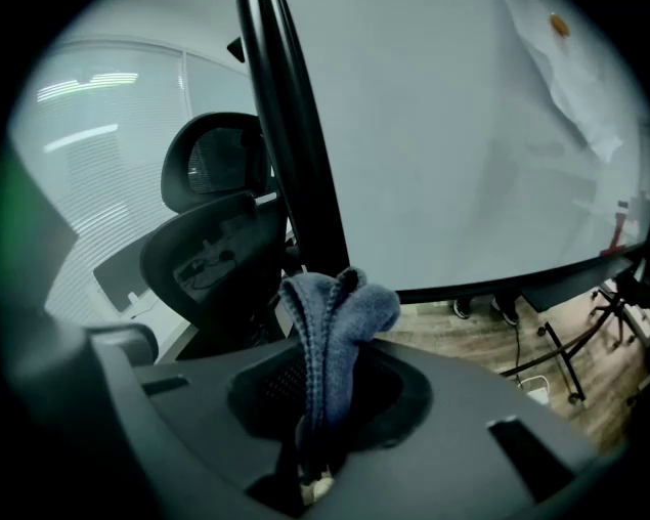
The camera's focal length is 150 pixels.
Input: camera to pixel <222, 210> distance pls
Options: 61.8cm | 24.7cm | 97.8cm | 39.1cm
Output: 24.7cm
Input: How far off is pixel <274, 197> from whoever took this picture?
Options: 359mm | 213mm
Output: 359mm
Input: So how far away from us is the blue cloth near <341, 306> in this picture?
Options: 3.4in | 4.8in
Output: 3.4in
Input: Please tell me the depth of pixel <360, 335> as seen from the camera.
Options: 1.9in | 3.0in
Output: 3.0in
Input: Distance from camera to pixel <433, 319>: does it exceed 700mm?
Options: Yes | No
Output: Yes
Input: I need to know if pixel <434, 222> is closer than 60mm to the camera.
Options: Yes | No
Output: No
